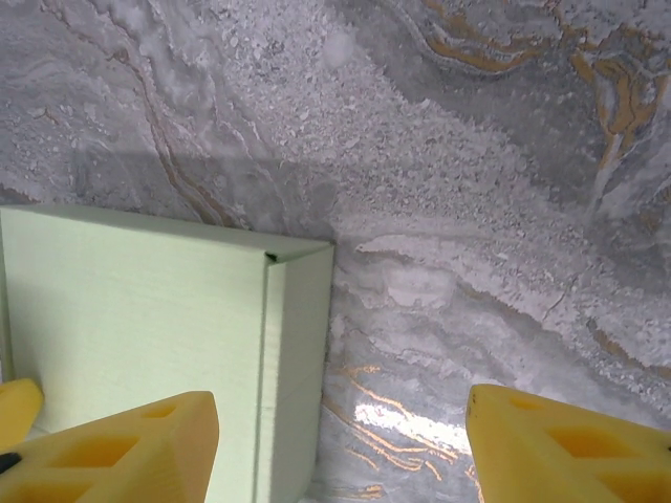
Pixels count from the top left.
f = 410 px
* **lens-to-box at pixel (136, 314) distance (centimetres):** 15.3
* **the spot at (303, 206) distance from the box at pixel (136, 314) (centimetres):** 7.6
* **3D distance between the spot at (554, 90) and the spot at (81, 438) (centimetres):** 14.8
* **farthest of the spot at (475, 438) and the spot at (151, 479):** spot at (475, 438)
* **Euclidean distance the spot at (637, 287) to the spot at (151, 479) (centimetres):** 13.6
